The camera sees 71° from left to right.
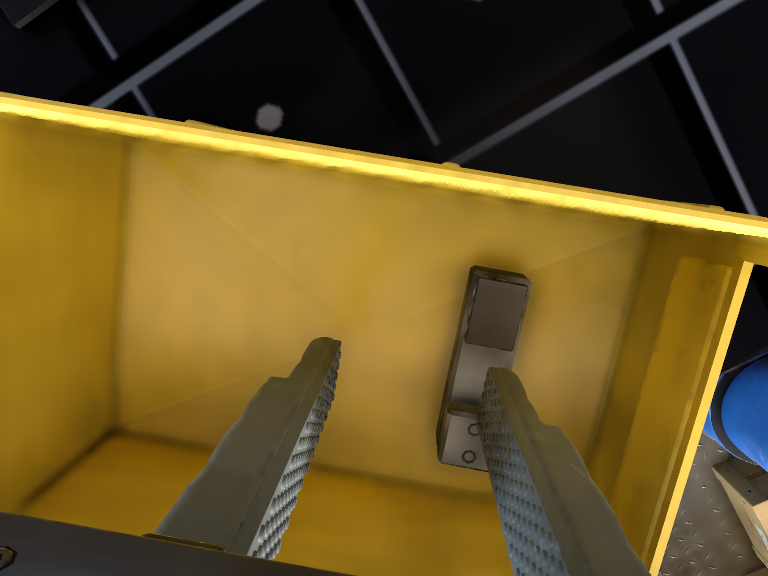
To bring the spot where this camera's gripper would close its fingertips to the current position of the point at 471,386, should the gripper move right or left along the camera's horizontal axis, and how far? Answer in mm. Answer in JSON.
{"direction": "right", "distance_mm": 27}

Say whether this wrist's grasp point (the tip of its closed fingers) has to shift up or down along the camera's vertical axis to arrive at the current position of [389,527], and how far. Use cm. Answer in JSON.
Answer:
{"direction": "down", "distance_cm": 6.3}

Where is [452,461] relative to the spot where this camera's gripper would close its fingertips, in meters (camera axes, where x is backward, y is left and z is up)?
(-0.016, -0.018, -0.035)

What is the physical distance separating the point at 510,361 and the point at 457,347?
22 mm

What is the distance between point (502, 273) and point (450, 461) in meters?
0.080

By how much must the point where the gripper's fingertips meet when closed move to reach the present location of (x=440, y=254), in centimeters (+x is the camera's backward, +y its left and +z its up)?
(-2.7, -1.5, 5.0)

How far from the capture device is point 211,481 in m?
0.104

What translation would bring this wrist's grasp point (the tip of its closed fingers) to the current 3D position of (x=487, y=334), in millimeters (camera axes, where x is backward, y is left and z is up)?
(-15, -32, 17)

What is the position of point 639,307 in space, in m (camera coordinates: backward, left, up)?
(-0.223, -0.105, -0.008)

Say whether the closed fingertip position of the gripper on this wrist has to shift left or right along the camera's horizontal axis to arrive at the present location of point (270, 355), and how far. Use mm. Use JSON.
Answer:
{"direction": "left", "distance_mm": 61}

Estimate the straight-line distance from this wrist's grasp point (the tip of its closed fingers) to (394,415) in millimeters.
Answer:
49

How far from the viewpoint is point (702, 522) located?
1045 millimetres

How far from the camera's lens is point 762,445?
29.52 inches

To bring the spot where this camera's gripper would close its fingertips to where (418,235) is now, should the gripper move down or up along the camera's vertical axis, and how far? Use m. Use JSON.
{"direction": "up", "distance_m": 0.058}

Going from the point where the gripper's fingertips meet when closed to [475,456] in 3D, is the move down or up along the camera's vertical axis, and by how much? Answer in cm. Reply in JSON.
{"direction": "down", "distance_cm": 3.3}

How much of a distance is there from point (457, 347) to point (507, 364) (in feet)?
0.071

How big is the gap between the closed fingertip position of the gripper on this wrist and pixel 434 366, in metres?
0.040

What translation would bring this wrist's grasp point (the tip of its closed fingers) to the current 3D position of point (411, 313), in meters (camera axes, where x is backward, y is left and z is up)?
(-0.033, -0.002, 0.025)

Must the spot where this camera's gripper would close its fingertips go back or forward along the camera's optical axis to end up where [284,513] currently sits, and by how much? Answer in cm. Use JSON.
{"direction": "back", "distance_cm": 8.5}

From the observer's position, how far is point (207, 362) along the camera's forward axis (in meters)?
0.249
